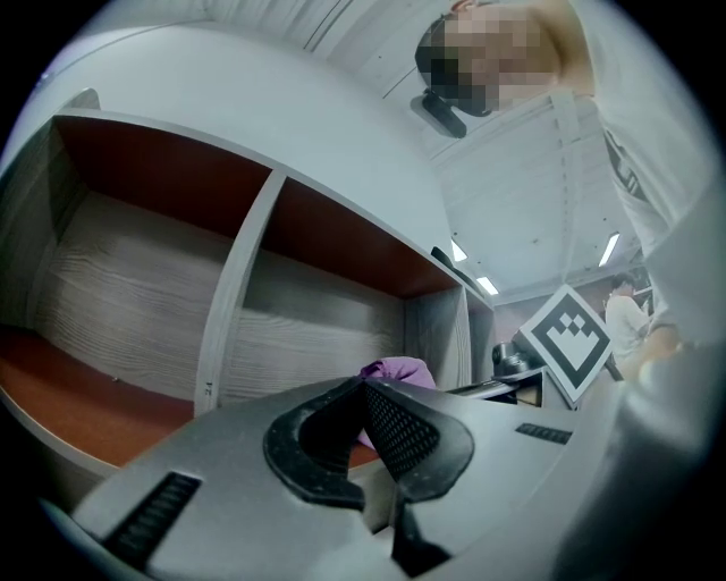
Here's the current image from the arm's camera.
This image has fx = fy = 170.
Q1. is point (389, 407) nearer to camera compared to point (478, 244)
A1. Yes.

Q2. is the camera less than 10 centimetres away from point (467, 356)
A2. No.

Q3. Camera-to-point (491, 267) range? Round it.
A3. 318 centimetres.

